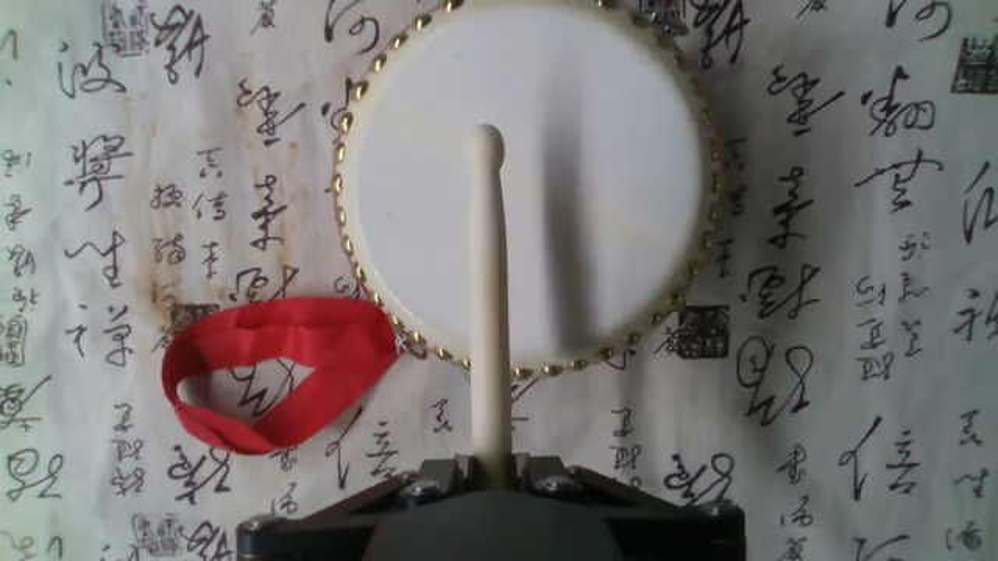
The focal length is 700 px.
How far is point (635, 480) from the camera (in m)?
0.42
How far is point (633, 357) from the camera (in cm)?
40.7
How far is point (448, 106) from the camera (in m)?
0.28
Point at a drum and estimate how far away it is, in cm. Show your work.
Location: (559, 70)
Edge pixels: (332, 189), (721, 189)
Apparent span = 721 − 332 = 389 px
Physical span ≈ 16.3 cm
Depth = focal length × physical span / apparent span = 700 × 16.3 / 389 = 29.3 cm
